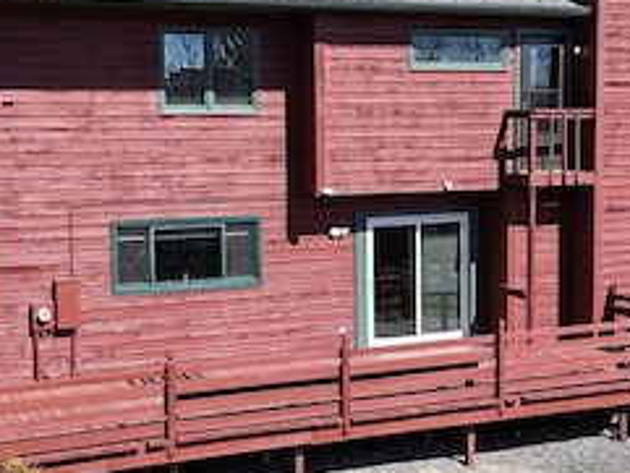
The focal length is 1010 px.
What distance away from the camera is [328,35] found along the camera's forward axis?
13.6 meters

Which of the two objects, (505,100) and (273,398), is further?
(505,100)

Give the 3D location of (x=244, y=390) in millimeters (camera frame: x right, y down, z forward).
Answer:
(-839, 1829, 11977)

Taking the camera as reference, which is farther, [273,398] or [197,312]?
[197,312]

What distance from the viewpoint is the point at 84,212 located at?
13069 mm

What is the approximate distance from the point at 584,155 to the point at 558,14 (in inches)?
80.7

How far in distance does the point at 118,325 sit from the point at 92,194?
1.76 meters

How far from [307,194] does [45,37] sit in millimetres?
4027

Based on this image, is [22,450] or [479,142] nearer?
[22,450]

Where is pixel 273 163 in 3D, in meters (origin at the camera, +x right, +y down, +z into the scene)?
(-0.58, -1.02, 14.04)

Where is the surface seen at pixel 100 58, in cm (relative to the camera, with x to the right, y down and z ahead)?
(-275, -228, 1299)

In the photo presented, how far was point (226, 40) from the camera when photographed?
13677 mm

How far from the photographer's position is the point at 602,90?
14389mm

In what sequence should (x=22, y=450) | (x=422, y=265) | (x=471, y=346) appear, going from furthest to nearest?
(x=422, y=265), (x=471, y=346), (x=22, y=450)

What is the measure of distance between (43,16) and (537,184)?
7.02 metres

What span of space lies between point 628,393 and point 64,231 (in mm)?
7633

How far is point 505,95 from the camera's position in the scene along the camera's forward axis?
1473 centimetres

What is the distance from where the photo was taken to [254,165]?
13949 millimetres

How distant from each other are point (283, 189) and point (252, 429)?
13.1 ft

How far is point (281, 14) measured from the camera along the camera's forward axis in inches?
544

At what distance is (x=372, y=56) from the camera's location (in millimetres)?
13832

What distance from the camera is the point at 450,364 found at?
1233cm

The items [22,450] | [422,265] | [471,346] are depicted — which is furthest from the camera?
[422,265]
